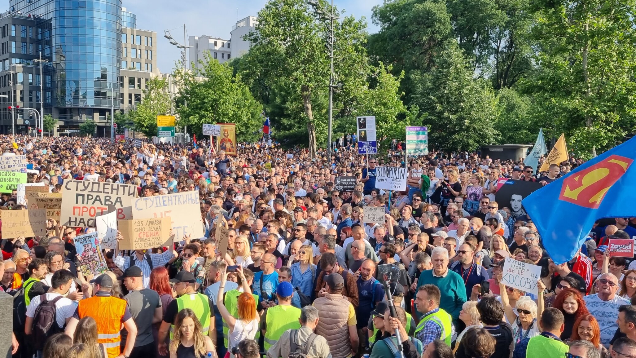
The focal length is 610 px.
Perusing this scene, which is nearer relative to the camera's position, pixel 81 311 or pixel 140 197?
pixel 81 311

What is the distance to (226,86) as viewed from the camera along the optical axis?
41736 millimetres

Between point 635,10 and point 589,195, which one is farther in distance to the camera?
point 635,10

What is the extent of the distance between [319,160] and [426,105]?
7327 mm

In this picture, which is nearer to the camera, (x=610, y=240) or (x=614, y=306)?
(x=614, y=306)

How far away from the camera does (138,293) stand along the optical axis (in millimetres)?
5917

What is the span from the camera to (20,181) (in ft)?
41.3

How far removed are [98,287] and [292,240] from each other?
3.79 metres

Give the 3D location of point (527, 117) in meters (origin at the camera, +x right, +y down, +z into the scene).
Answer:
(10.04, -2.94, 29.79)

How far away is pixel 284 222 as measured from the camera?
10.2 meters

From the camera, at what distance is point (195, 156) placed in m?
27.1

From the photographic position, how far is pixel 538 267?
562 centimetres

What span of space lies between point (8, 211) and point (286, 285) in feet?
17.9

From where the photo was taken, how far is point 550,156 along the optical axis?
647 inches

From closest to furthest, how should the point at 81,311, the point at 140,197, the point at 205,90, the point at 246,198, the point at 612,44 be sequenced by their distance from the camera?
the point at 81,311
the point at 140,197
the point at 246,198
the point at 612,44
the point at 205,90

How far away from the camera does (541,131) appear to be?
20676mm

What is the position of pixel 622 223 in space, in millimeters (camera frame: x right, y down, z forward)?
(4956, 715, 10172)

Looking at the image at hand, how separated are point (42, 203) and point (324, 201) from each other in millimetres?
5374

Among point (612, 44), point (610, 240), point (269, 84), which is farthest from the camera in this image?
point (269, 84)

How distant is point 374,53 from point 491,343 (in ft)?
167

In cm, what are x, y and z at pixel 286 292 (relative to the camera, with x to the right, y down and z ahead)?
(-30, 107, 577)

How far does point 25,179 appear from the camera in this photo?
12.7 metres

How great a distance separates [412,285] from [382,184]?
554cm
